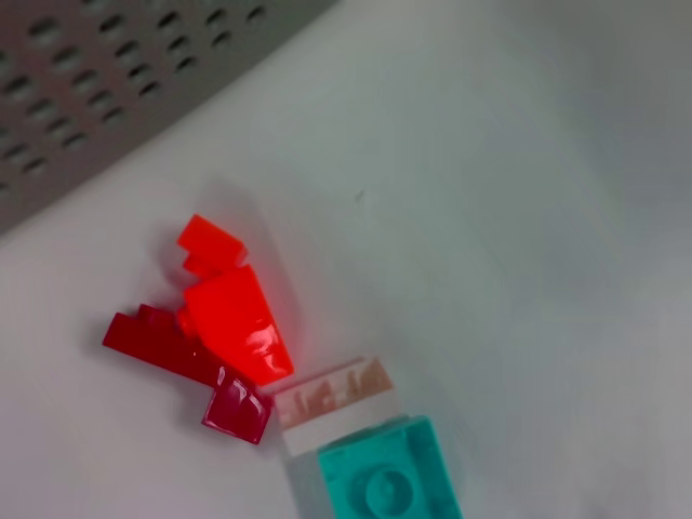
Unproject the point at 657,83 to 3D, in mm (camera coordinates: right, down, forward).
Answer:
(97, -55, 202)

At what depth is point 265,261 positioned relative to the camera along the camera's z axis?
189mm

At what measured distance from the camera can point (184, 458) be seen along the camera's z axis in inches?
7.14

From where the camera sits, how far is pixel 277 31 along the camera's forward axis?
0.570ft

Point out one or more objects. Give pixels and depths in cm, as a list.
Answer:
- red blocks (223, 325): 17.2 cm
- teal block (390, 481): 17.6 cm
- pale block (330, 395): 18.0 cm

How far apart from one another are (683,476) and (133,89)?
180mm

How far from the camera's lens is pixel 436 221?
0.634 ft

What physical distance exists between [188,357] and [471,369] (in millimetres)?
79

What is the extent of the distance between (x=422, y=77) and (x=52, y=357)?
13.2cm

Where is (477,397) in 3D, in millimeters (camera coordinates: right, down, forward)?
(40, 38, 189)

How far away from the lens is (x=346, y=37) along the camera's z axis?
0.646 feet

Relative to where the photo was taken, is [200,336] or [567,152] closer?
[200,336]

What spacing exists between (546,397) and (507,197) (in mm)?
59

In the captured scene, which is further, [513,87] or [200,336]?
[513,87]

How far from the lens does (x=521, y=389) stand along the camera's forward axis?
190mm

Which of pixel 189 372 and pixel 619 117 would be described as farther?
pixel 619 117

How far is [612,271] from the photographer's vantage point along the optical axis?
19.5 cm

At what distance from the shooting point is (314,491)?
183 mm
